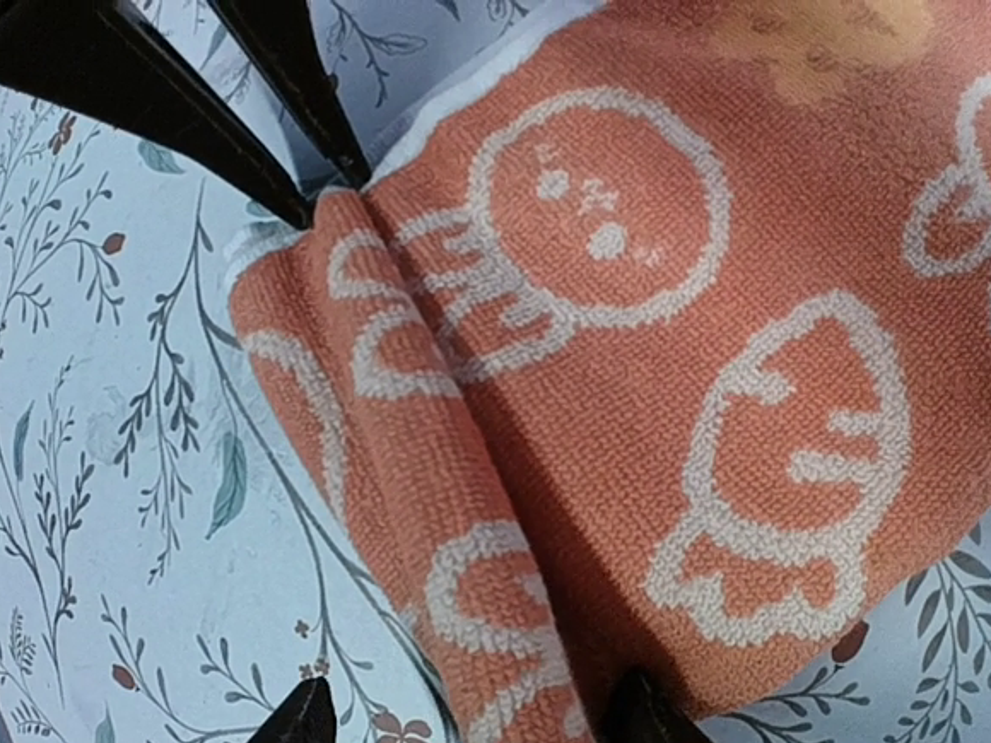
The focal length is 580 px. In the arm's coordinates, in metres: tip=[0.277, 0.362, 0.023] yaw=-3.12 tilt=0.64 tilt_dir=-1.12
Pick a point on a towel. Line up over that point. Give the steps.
Towel: pixel (636, 376)
Spot straight below the gripper: (495, 676)
Gap right in the picture: about 0.029 m
Gap up in the picture: about 0.055 m
Picture right, in the arm's axes = (cos(yaw), sin(yaw)) = (cos(-3.12), sin(-3.12)) = (-1.000, -0.022)
Picture up, in the arm's axes = (-sin(yaw), cos(yaw)) = (0.022, -1.000)
Move = gap right * picture right + gap up * picture up = 0.029 * (-1.000, -0.022) + 0.055 * (0.022, -1.000) = (-0.028, -0.056) m
Goal = tip + move = (0.277, 0.362) + (-0.028, -0.056) = (0.249, 0.306) m
Length of the move = sqrt((-0.028)^2 + (-0.056)^2) = 0.063 m
Lined up before moving (within 0.02 m)? 0.063 >= 0.02, so no
